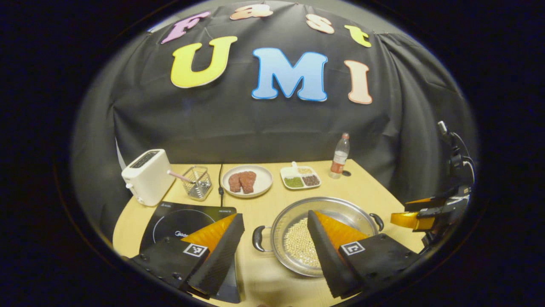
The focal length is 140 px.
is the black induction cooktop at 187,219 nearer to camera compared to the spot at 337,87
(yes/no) yes
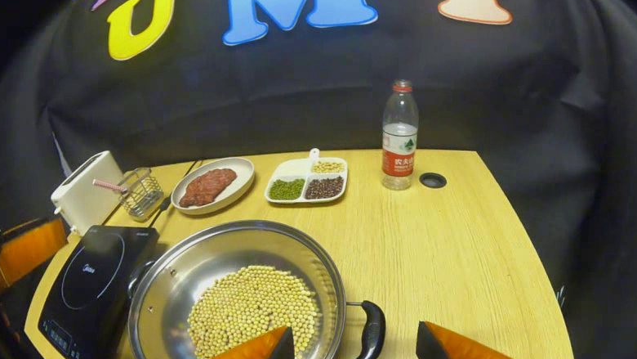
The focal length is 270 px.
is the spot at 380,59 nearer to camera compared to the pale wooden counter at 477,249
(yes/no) no
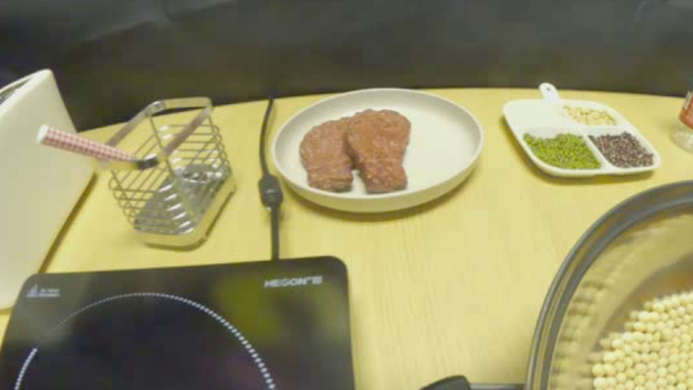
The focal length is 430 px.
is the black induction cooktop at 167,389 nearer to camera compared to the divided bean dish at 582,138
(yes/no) yes
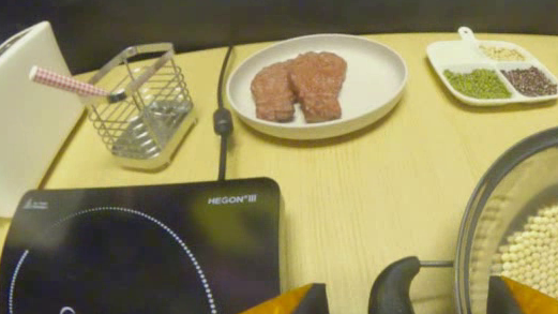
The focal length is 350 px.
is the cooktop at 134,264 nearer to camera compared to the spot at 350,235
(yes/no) yes
